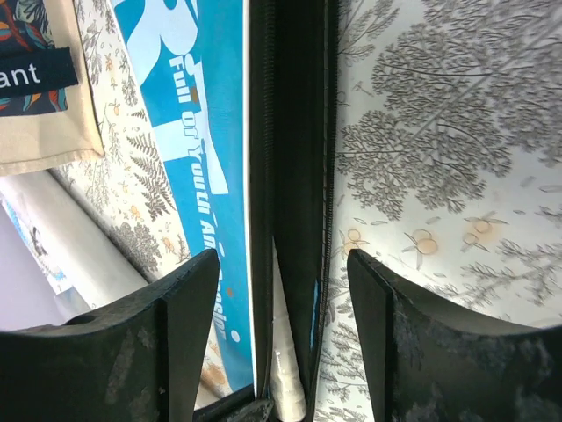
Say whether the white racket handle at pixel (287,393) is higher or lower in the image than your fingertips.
The white racket handle at pixel (287,393) is lower in the image.

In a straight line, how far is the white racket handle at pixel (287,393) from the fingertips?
The white racket handle at pixel (287,393) is 0.147 m away.

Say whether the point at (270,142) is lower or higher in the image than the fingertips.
In the image, the point at (270,142) appears higher than the fingertips.

